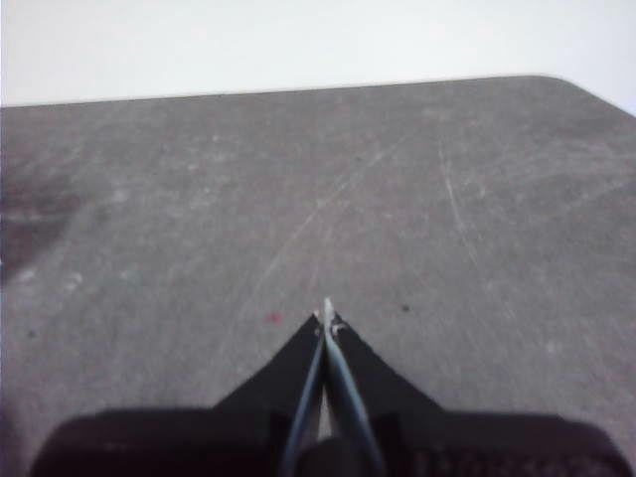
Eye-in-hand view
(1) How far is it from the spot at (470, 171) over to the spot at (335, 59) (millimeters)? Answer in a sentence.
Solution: Going straight from the spot at (470, 171) to the spot at (335, 59) covers 343 mm.
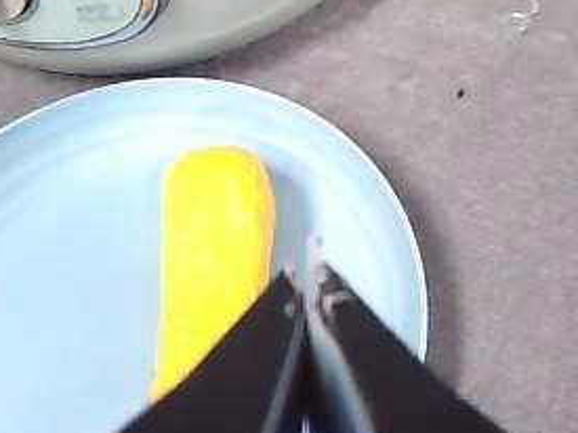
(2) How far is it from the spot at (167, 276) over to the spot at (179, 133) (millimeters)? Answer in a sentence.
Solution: Going straight from the spot at (167, 276) to the spot at (179, 133) covers 71 mm.
